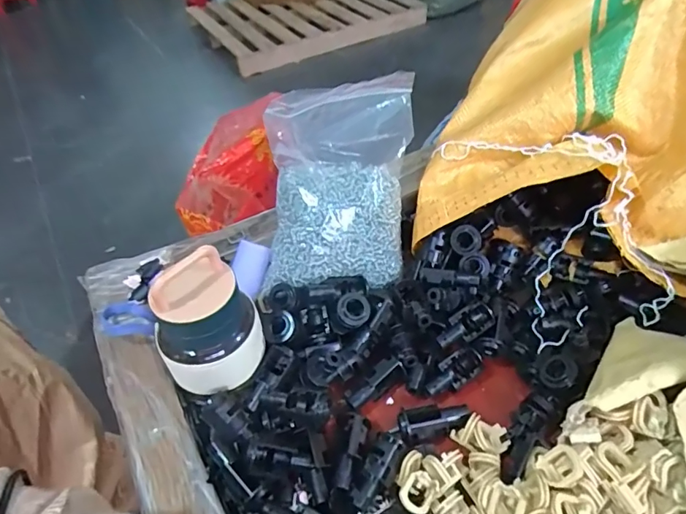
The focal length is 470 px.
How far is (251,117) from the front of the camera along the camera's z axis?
814 millimetres

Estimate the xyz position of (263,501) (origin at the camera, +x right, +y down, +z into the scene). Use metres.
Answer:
(-0.053, 0.162, 0.315)

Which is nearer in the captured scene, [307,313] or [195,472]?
[195,472]

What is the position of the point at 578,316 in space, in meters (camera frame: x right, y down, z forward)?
(0.193, 0.049, 0.382)

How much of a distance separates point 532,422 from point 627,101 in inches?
10.97

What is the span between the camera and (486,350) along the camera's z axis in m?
0.38

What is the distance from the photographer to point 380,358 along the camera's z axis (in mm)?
384

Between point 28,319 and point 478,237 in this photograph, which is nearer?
point 478,237

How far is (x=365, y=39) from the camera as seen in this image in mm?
2685

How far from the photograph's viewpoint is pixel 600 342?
1.231 ft

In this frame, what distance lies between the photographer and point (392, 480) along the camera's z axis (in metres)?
0.32

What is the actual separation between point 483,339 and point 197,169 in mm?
519

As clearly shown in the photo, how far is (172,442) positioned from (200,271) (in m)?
0.13

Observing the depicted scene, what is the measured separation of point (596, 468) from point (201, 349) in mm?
277

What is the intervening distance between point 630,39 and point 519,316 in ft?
0.82

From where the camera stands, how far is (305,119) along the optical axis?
0.42 m

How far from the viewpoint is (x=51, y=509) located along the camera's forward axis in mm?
235

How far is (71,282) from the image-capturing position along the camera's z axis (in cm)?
168.7

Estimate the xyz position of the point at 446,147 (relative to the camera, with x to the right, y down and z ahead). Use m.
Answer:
(0.101, -0.106, 0.448)

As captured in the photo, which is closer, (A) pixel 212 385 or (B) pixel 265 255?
(A) pixel 212 385

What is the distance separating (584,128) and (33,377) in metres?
0.83

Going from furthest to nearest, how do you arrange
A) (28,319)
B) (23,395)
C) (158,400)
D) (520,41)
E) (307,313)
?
(28,319)
(23,395)
(520,41)
(307,313)
(158,400)

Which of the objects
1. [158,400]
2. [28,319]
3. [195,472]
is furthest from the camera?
[28,319]
